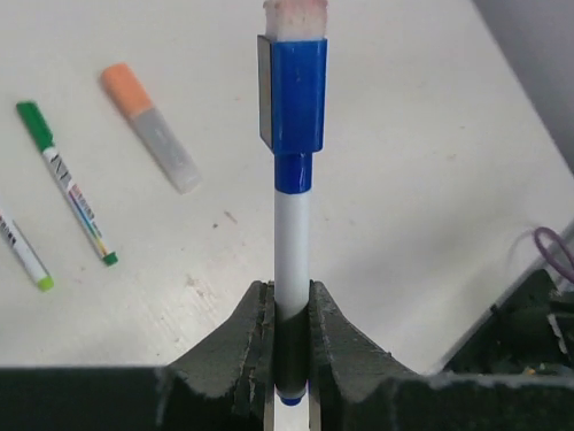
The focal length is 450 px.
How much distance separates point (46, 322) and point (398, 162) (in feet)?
1.224

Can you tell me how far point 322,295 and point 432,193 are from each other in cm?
41.8

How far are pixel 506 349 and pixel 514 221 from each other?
0.165m

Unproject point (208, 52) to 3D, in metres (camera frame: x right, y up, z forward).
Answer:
(-0.075, 0.155, 0.435)

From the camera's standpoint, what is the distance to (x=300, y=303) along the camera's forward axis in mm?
120

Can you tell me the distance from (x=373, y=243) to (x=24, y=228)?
0.309 metres

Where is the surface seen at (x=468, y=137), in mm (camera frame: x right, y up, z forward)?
(227, 97, 562)

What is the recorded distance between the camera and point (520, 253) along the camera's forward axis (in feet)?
1.800

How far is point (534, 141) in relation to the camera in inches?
24.36

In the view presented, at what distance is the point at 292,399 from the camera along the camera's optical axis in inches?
4.70

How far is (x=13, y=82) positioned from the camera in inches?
13.89

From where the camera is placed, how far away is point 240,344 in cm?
9.0

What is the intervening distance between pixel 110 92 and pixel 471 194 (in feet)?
1.337

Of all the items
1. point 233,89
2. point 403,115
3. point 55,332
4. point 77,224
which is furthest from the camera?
point 403,115

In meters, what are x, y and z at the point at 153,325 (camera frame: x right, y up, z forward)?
(-0.104, -0.086, 0.348)

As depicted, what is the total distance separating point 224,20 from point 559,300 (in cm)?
42.9

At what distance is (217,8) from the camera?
0.453 m

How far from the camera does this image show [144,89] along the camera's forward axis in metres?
0.398

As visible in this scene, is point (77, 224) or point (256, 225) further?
point (256, 225)

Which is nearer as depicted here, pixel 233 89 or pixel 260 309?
pixel 260 309

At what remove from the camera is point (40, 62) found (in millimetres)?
366

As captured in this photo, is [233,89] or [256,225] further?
[233,89]

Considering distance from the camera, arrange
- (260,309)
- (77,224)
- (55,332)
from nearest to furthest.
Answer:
(260,309), (55,332), (77,224)
